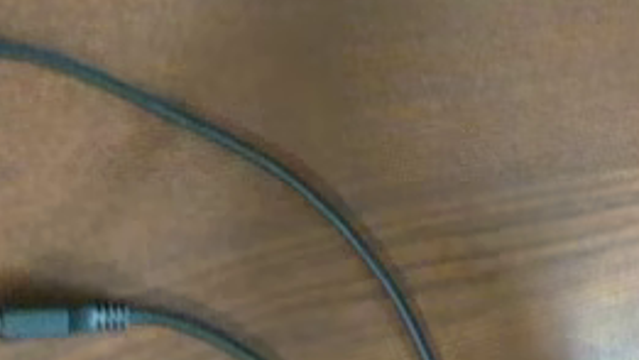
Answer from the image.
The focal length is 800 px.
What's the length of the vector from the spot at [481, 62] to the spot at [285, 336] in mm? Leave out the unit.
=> 159
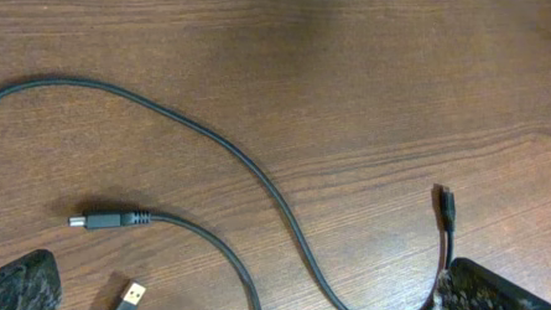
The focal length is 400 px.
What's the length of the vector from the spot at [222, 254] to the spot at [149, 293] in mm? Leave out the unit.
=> 58
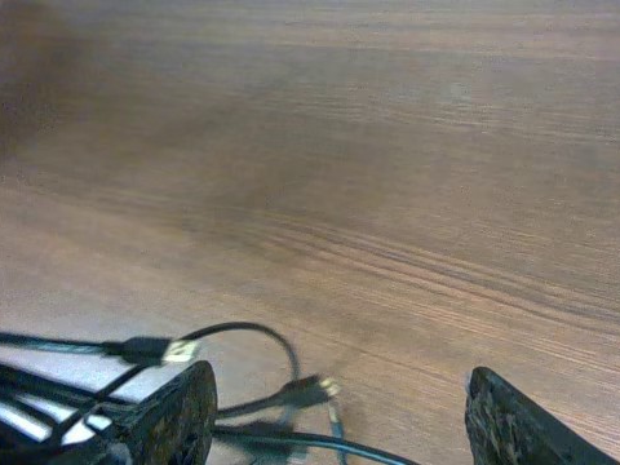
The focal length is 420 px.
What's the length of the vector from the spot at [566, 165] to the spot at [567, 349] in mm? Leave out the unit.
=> 167
